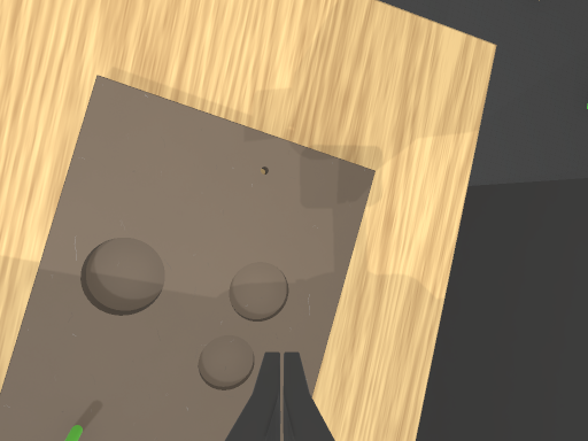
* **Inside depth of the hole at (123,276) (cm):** 1
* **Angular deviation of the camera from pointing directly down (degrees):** 14
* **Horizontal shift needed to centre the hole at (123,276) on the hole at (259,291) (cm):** 7
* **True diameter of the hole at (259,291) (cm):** 3
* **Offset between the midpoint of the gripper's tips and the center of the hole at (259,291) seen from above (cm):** 1
